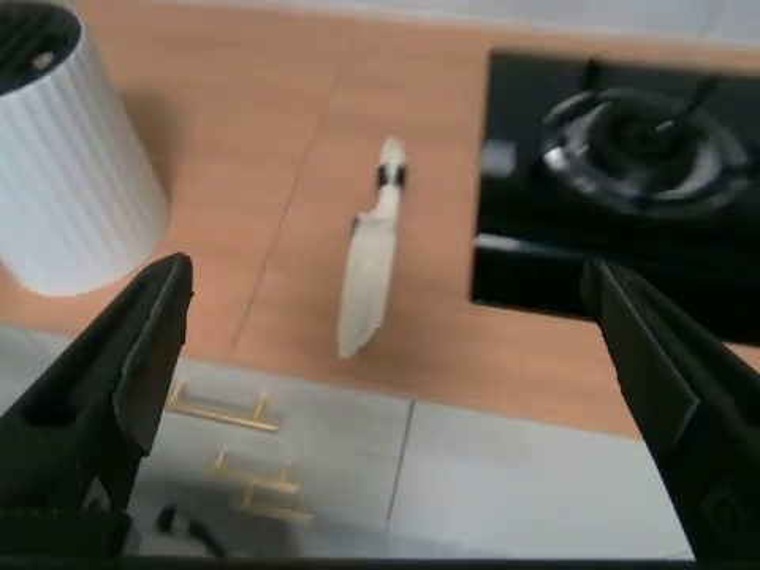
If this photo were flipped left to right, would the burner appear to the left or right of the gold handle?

Left

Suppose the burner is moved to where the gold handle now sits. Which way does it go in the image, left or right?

Left

